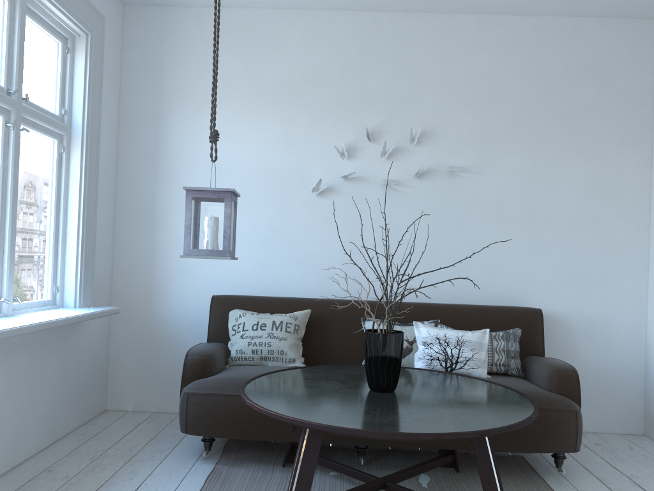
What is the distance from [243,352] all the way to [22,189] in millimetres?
1486

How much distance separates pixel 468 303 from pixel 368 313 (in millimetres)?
734

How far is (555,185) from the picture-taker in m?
3.84

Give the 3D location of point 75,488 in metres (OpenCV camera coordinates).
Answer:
(-1.14, 1.06, 2.58)

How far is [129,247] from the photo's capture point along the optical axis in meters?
3.92

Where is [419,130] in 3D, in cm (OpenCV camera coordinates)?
(62, -85, 381)

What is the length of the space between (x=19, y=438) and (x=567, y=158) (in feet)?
12.1

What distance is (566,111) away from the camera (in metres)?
3.85

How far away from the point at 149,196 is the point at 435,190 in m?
1.97

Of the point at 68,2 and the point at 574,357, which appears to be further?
the point at 574,357

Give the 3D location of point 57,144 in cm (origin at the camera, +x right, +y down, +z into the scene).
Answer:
(-154, -64, 323)

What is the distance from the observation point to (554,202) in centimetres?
384

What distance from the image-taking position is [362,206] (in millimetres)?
3878

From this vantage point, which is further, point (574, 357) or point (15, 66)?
point (574, 357)

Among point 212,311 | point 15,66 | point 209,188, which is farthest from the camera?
point 212,311

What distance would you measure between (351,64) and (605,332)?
2.51 metres

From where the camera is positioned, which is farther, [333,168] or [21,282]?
[333,168]

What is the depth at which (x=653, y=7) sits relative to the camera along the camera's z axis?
145 inches

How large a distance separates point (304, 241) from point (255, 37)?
4.77 feet

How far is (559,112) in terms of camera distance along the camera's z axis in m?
3.85

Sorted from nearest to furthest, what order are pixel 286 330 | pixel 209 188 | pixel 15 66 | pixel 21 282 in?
pixel 209 188
pixel 15 66
pixel 21 282
pixel 286 330

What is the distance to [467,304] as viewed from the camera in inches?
145

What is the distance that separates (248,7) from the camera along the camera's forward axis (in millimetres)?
3911
